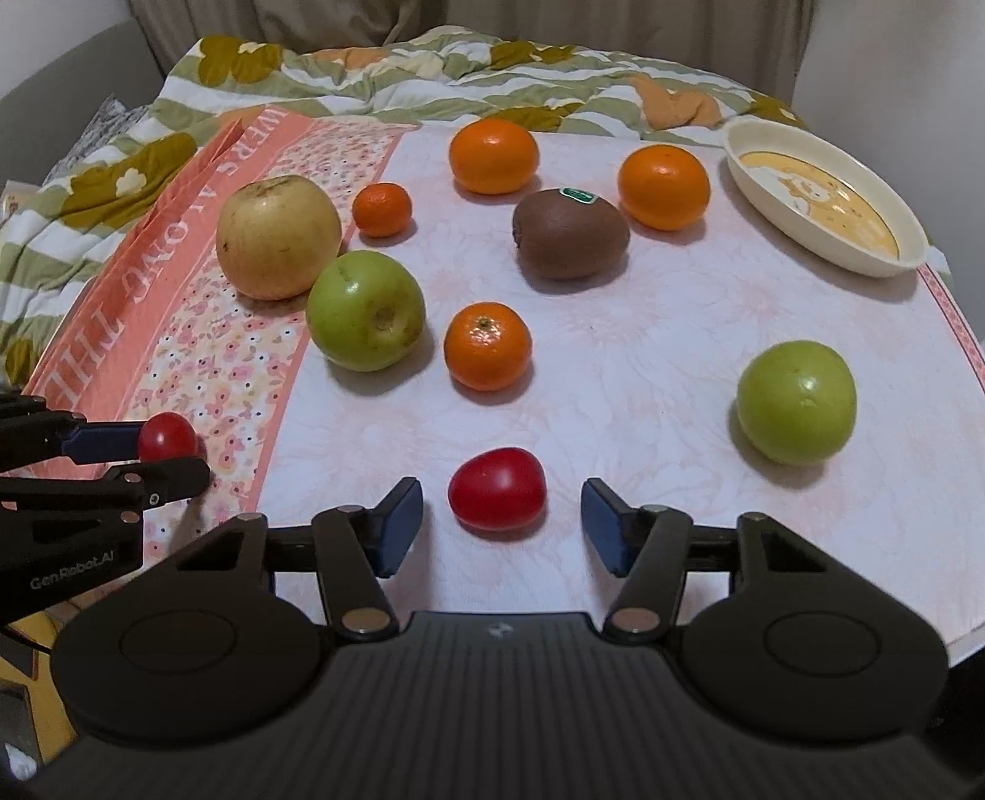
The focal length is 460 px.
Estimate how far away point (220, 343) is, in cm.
22.0
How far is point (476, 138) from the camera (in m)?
0.263
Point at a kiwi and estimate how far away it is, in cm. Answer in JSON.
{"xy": [569, 234], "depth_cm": 21.6}
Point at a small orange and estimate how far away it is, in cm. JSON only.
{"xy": [487, 340], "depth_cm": 18.3}
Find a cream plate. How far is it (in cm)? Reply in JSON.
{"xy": [805, 184], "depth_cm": 31.2}
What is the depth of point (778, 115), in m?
0.830
